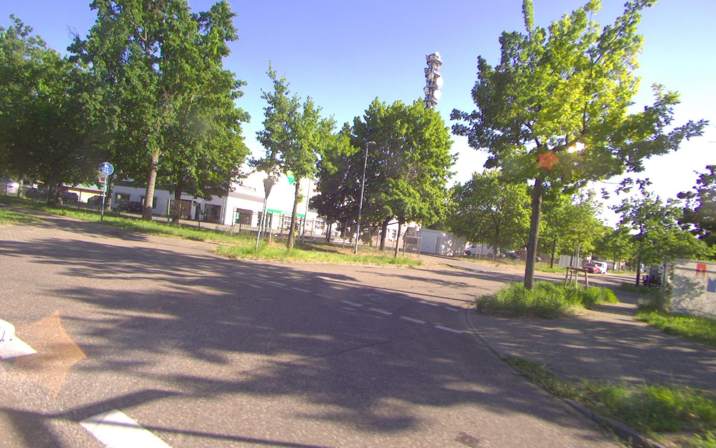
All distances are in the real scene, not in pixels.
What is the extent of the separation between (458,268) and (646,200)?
13.9 meters

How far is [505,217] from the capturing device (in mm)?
42148

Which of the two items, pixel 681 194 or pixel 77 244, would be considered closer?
pixel 77 244

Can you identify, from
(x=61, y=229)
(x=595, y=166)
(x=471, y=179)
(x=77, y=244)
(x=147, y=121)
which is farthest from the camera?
(x=471, y=179)

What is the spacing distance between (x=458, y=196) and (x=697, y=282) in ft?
106

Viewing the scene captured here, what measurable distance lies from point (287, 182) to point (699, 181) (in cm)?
2531

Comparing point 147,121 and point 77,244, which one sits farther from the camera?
point 147,121

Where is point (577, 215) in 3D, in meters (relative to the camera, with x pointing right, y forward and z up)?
(8.92, 15.04, 0.71)

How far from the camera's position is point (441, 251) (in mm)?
40560

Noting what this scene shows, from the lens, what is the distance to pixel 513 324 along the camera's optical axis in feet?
25.7

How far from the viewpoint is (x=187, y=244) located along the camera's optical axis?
50.5 feet

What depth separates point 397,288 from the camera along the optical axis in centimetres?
1158

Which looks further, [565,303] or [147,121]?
[147,121]

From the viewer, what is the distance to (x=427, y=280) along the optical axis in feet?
48.5

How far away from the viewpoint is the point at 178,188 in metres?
26.5

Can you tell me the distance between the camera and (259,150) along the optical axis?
57.0ft

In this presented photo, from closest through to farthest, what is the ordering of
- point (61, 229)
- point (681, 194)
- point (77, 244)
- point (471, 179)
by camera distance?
point (77, 244) < point (61, 229) < point (681, 194) < point (471, 179)

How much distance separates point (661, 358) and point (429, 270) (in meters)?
15.6

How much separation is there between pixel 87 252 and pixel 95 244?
2.28 metres

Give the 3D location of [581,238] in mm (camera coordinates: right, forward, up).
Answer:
(8793, 14608, -148)

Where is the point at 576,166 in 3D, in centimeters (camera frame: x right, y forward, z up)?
(528, 894, 158)

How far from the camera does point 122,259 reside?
32.6 ft

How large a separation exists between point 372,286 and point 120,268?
651 cm
